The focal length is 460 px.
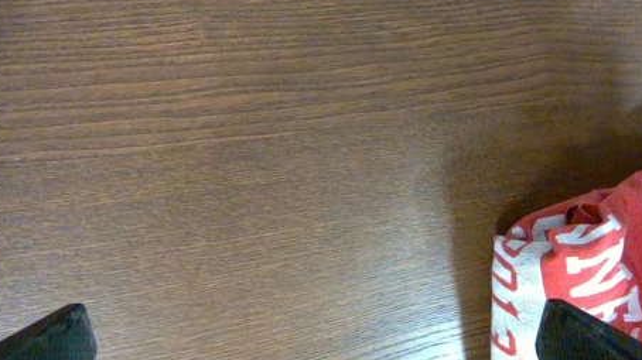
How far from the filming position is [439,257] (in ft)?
0.904

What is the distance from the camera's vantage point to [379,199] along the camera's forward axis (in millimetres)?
262

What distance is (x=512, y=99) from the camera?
26.8 cm

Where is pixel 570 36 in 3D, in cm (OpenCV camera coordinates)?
(14.8, -8.6, 26.9)

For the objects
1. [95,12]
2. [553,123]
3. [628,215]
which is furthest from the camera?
[553,123]

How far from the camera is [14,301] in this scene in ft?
0.760

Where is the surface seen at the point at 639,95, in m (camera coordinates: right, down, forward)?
(0.200, -0.053, 0.285)

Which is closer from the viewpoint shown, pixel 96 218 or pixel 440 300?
pixel 96 218

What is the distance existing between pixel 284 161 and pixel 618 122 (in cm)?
21.1

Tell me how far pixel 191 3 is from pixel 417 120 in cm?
13.5

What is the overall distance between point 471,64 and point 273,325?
186 mm

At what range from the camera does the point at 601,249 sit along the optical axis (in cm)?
23.2

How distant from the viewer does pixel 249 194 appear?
0.246 metres

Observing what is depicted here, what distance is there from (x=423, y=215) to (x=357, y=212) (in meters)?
0.040

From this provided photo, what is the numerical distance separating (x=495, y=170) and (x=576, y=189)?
2.32 inches

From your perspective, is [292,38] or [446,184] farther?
[446,184]

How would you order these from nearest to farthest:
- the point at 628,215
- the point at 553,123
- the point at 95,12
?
the point at 95,12 → the point at 628,215 → the point at 553,123

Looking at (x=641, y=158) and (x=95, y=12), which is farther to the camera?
(x=641, y=158)

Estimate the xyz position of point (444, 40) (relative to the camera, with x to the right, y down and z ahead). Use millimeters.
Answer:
(69, -78, 253)

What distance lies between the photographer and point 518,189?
10.97 inches

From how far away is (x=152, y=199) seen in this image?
237 mm

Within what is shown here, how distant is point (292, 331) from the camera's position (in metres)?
0.265

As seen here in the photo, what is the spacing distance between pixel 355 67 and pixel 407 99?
3.5 cm
